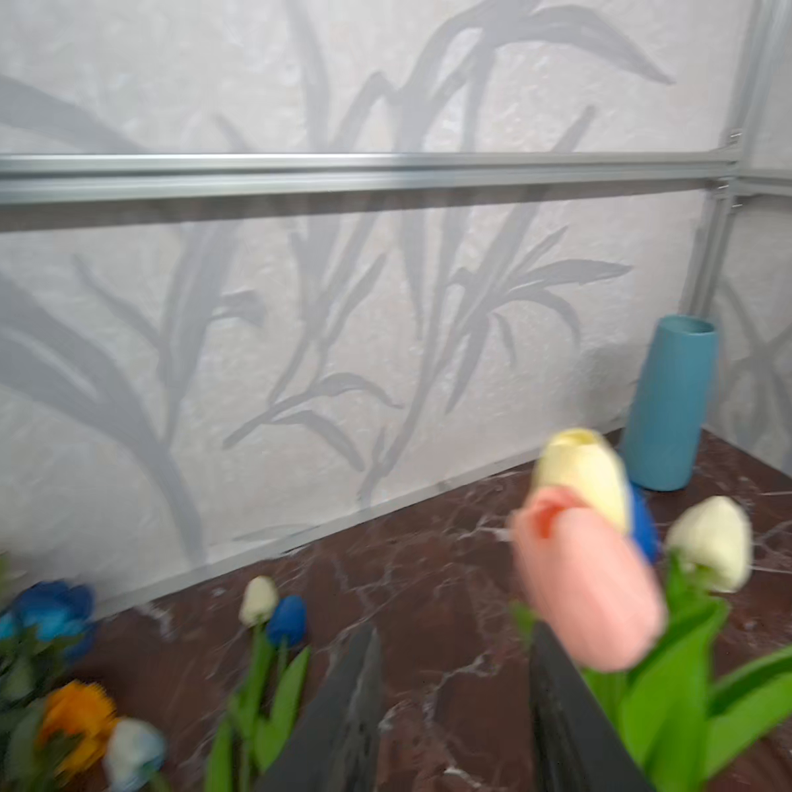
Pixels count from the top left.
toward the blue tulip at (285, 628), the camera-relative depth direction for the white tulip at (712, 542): farther
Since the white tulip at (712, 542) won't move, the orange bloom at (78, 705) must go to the right in the image to meet it.
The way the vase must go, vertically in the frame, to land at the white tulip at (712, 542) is down.
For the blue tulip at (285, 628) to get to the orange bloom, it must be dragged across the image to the left.
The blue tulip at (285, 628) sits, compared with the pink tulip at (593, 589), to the left in the photo.
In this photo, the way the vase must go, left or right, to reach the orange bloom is left.
